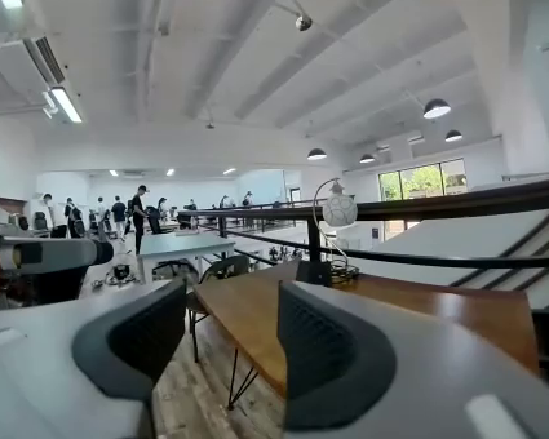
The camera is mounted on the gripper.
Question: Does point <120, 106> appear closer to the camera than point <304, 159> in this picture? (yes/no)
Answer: Yes

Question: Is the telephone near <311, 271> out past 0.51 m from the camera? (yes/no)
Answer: Yes

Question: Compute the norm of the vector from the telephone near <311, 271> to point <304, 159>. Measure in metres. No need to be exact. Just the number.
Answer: 5.6

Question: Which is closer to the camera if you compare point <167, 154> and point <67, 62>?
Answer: point <67, 62>

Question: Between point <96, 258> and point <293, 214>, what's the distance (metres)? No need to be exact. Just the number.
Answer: 1.2

